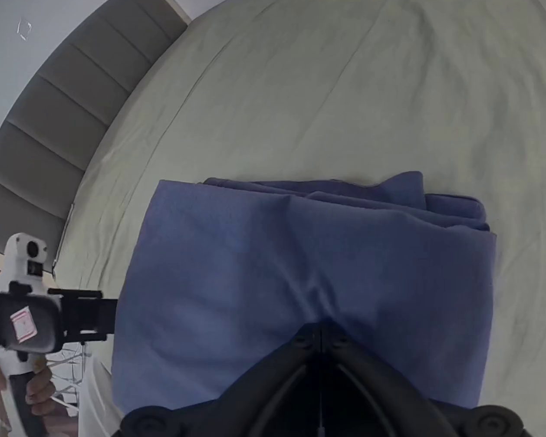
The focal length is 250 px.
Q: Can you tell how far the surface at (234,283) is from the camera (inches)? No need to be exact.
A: 6 in
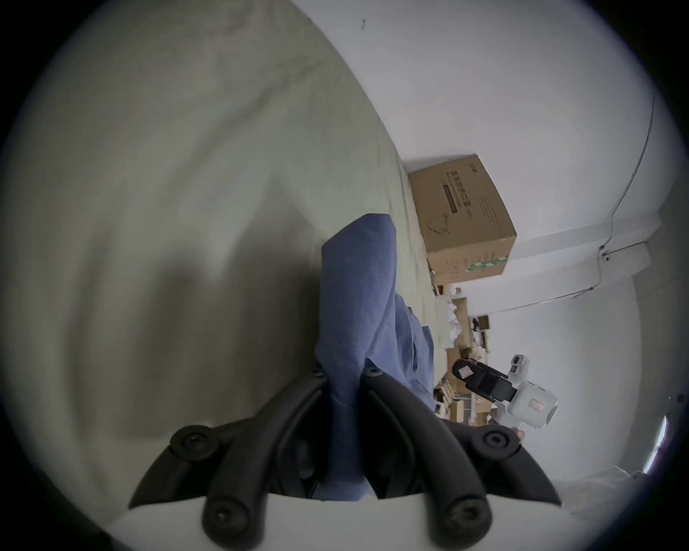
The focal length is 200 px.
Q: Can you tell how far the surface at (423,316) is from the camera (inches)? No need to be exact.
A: 23 in
